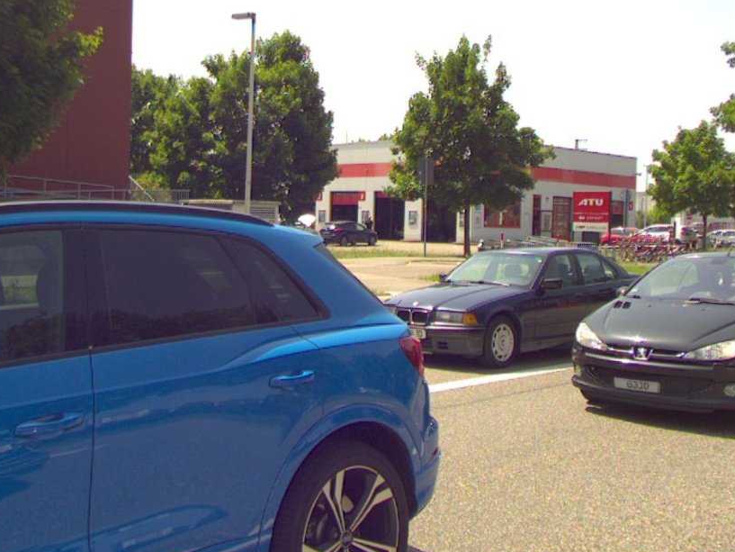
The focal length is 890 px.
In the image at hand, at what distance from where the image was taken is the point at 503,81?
117 feet

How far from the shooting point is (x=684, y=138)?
2107 inches

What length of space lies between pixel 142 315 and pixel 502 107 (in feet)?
110

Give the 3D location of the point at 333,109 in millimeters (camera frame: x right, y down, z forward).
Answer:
(-1547, -6875, 38246)

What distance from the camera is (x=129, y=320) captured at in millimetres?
3970

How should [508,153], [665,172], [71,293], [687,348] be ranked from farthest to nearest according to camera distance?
[665,172]
[508,153]
[687,348]
[71,293]

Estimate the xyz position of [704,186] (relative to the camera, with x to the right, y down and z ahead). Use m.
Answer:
(18.38, -4.85, 52.69)

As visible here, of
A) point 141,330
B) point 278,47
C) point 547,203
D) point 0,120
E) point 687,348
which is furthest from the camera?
point 547,203

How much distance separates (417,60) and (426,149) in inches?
152

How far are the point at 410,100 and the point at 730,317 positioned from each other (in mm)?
29448

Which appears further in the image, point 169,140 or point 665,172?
point 665,172

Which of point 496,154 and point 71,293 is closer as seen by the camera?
point 71,293

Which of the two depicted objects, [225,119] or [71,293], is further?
[225,119]

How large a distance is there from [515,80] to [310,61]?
9223mm

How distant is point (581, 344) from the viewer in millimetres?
8180

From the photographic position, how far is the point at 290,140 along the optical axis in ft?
116

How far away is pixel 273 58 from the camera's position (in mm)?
38595

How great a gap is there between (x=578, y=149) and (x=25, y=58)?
6148 centimetres

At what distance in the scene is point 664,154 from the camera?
54.8m

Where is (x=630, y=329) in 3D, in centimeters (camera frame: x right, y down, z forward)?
(217, 42, 799)

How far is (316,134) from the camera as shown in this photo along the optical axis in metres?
36.9

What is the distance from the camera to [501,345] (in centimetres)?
1061

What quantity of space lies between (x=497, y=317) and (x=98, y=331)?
717 cm
